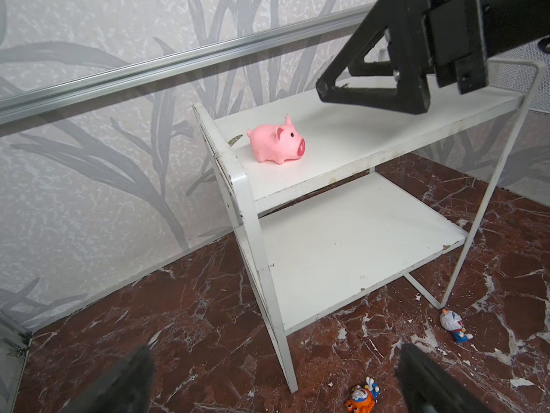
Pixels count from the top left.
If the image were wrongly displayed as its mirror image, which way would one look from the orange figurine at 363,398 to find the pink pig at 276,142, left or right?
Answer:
Right.
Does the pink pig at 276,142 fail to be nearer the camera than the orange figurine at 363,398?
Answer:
No.
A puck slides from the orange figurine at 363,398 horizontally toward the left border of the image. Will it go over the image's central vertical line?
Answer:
Yes.
